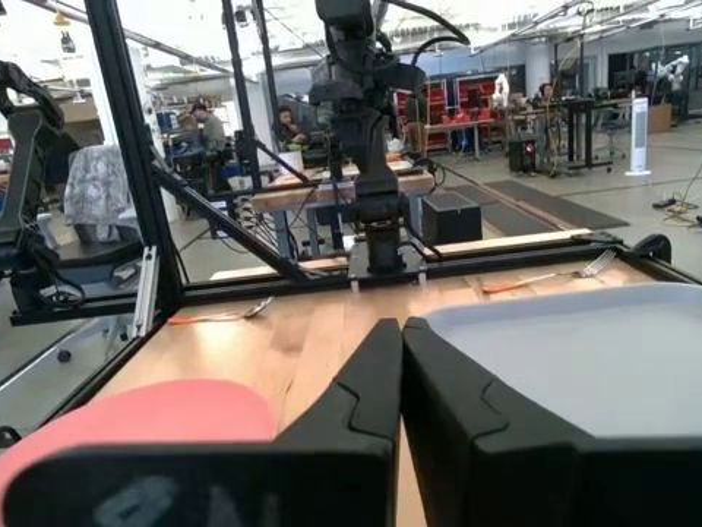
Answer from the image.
Operator: What distance is there between the spot at (629, 268) and the tray at (625, 359)? [inches]
Robot: 11.6
Operator: How far away from the viewer does the tray at (625, 359) sit? [inches]
Robot: 17.9
Operator: How far off is the spot at (94, 220) from whoever took this picture? [inches]
Robot: 97.0
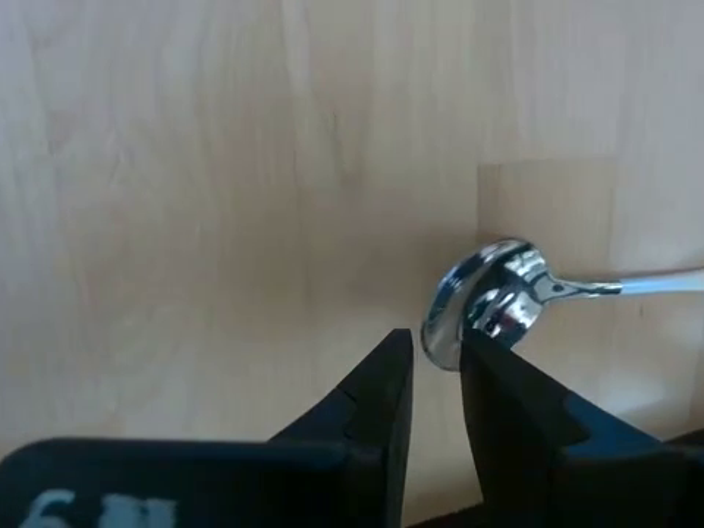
Operator: What distance is there between the spot at (684, 90) and the spoon at (499, 294)? [inches]
Robot: 3.6
Operator: How far away from the viewer does the spot at (398, 367) sit? [inches]
Robot: 3.3
Operator: How far off is the spoon at (499, 294) from whoever took this picture? [inches]
Robot: 5.3
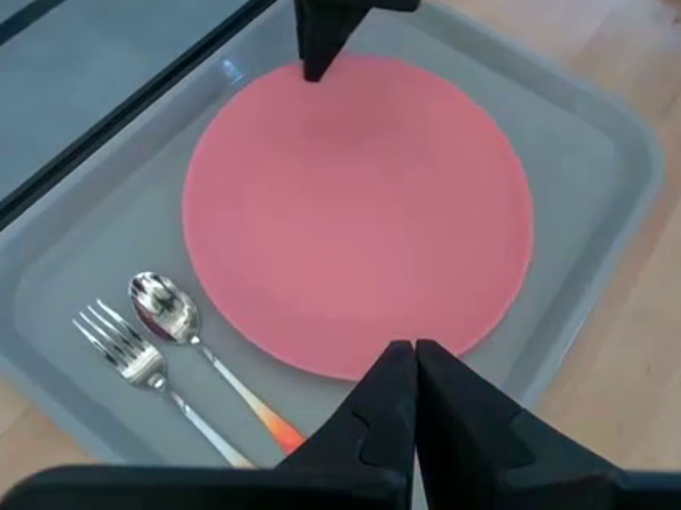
Operator: What distance is there between the spot at (381, 136) and the fork at (122, 350)? [inches]
Robot: 9.6
Operator: How far away from the viewer does the spot at (649, 151) sit? [inches]
Robot: 17.4
Operator: How far off is the spot at (424, 294) from whoever took this picture? [inches]
Robot: 14.8
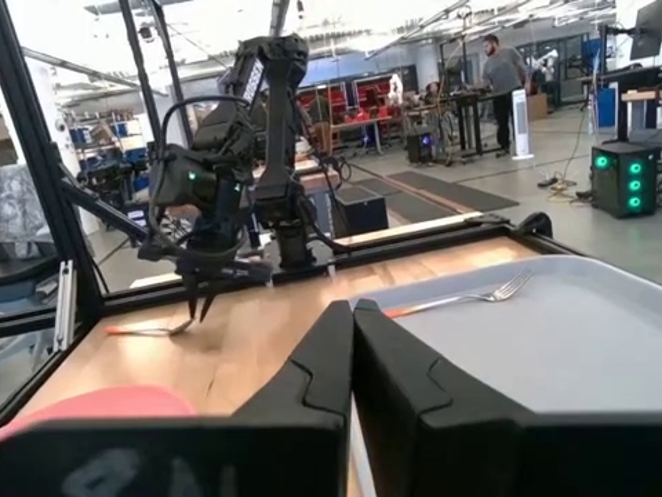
Operator: What distance is there between the spot at (62, 369) and the table at (469, 95)? [inches]
Robot: 218.9
Operator: How far away from the viewer does the table at (469, 95) sit? [inches]
Robot: 211.3
Operator: How far off is the spot at (585, 33) from whoever took this picture? [inches]
Robot: 214.7
